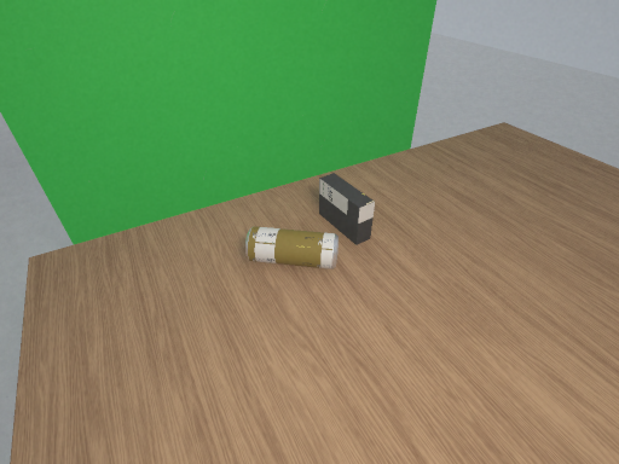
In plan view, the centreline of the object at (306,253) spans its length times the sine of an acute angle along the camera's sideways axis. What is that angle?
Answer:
Roughly 81 deg.
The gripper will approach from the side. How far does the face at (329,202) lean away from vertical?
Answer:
Roughly 0 deg.
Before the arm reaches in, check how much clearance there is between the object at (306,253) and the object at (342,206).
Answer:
Roughly 3.8 centimeters.
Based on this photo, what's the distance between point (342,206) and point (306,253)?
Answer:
Roughly 11.1 centimeters.
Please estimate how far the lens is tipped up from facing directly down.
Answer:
Roughly 51 deg.
